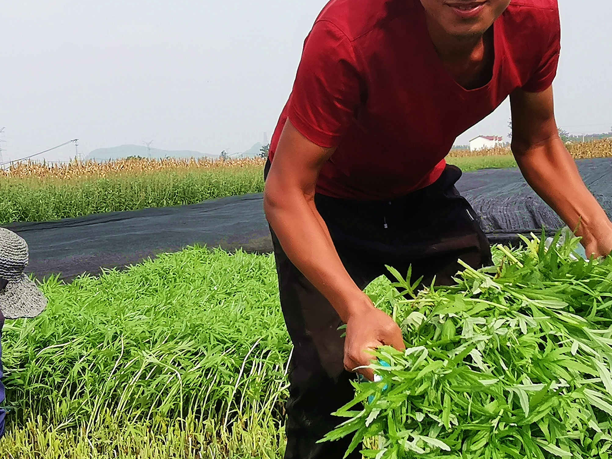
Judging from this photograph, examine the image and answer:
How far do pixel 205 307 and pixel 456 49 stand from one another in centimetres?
255

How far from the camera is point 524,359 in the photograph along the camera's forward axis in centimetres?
130

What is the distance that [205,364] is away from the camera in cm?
322

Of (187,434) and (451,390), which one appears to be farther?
(187,434)

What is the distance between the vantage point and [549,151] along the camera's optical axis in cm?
189

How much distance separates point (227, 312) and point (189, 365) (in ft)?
1.44

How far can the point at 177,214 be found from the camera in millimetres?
11262

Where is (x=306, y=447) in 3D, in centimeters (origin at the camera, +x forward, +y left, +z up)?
(175, 0, -52)

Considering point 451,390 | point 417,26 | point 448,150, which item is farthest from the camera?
point 448,150

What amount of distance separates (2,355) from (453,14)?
2653 mm

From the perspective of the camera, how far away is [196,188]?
1823 cm

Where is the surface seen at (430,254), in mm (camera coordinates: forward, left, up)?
(1950, -330, -68)

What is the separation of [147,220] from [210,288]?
6.53 metres

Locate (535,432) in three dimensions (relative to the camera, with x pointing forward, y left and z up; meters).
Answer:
(1.27, -0.40, -0.35)

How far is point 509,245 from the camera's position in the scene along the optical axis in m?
6.69

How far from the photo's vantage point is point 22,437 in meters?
3.04

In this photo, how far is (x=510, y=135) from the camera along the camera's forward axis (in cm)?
194

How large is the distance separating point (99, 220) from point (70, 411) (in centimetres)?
778

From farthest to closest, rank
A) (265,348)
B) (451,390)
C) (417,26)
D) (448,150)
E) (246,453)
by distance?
(265,348)
(246,453)
(448,150)
(417,26)
(451,390)

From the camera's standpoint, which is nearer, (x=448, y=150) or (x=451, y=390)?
(x=451, y=390)

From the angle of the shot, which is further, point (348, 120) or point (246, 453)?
point (246, 453)

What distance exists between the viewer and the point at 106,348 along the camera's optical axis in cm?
335

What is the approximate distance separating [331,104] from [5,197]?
12.6 metres
